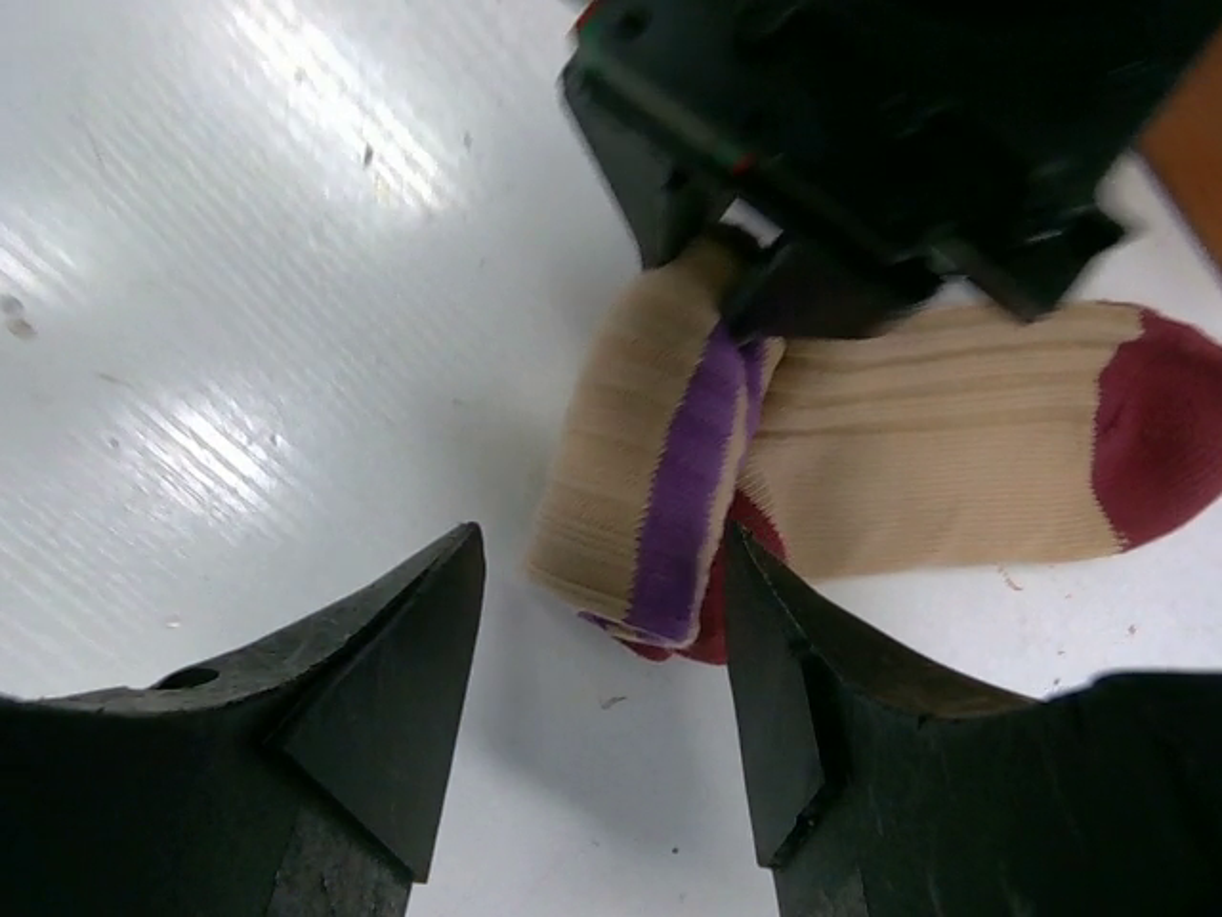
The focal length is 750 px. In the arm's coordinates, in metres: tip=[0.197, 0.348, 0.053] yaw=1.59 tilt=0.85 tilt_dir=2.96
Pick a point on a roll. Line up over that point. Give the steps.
Roll: at (602, 556)
Where the gripper would land: (593, 541)
Gap right in the picture ≈ 0.002 m
Gap up in the picture ≈ -0.004 m
Picture right, in the arm's axes = (cos(yaw), sin(yaw)) = (cos(1.59), sin(1.59)) = (-0.019, 1.000)
Picture up, in the arm's axes = (-sin(yaw), cos(yaw)) = (-1.000, -0.019)
Move = gap right · picture right + gap up · picture up = 0.002 · (-0.019, 1.000) + (-0.004) · (-1.000, -0.019) = (0.004, 0.002) m
New position = tip + move = (0.197, 0.348) + (0.004, 0.002) = (0.201, 0.350) m
Distance to move = √(0.004² + 0.002²) = 0.004 m
Lined up already (within 0.02 m)? 0.004 < 0.02, so yes
